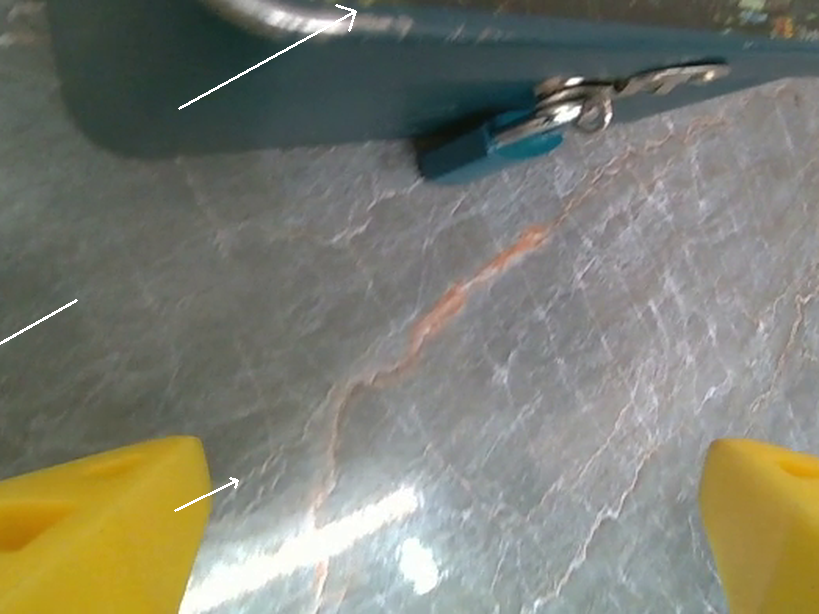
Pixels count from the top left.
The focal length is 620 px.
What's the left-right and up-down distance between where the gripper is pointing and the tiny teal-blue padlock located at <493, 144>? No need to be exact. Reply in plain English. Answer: Needs 1 cm right and 3 cm up to point at the tiny teal-blue padlock located at <493, 144>.
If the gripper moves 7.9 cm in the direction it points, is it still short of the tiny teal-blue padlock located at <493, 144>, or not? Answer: nope
